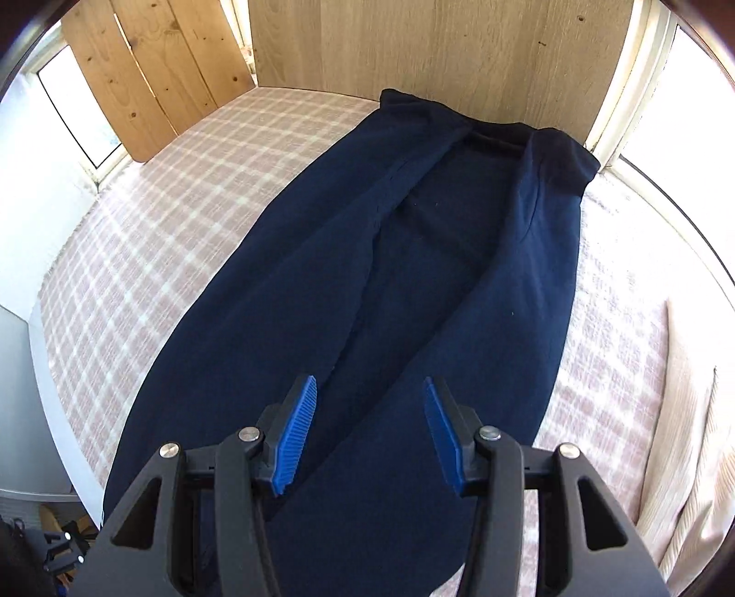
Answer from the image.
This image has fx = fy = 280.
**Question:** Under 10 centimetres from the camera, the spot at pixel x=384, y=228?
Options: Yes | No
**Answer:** No

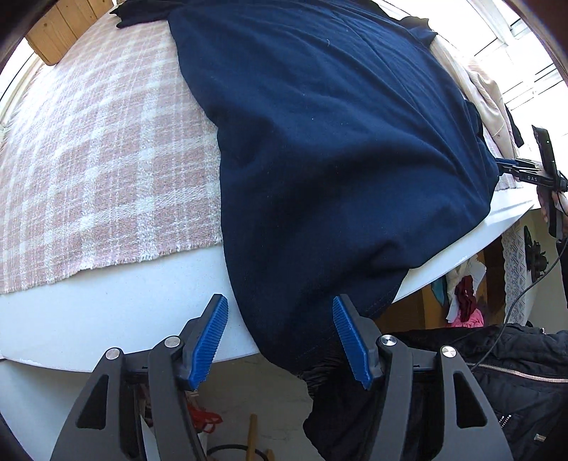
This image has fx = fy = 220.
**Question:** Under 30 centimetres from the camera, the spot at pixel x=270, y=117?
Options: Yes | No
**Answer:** Yes

